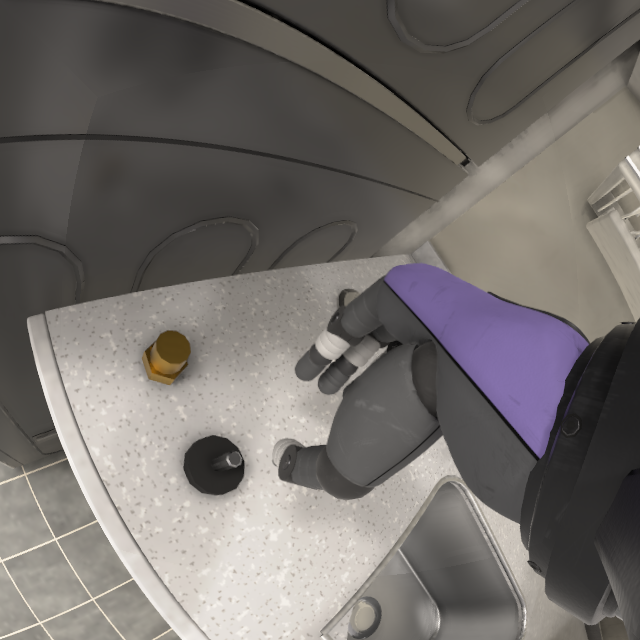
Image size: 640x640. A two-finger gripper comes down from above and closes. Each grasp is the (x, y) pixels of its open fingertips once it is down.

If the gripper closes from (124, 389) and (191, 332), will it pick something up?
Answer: Yes

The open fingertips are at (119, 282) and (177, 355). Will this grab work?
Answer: No

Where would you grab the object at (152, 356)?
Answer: [[132, 342], [195, 383]]

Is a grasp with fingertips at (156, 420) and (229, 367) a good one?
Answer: No

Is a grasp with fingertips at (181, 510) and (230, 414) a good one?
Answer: Yes

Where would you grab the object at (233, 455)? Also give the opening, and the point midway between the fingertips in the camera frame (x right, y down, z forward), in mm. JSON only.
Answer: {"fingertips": [[199, 421], [233, 508]], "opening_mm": 61, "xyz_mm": [-67, 94, 190]}

